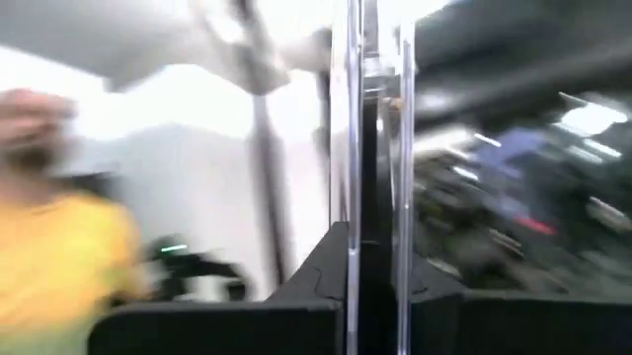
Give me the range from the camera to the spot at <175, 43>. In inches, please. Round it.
Around 64 inches.
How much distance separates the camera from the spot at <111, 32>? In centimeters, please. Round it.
Around 149 centimeters.
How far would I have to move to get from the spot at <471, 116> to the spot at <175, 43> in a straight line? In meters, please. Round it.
Around 2.52 meters.
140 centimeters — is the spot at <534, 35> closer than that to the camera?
No.
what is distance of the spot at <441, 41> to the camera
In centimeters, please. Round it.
Around 297 centimeters.
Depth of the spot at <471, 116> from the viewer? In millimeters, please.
Around 2949 millimeters.
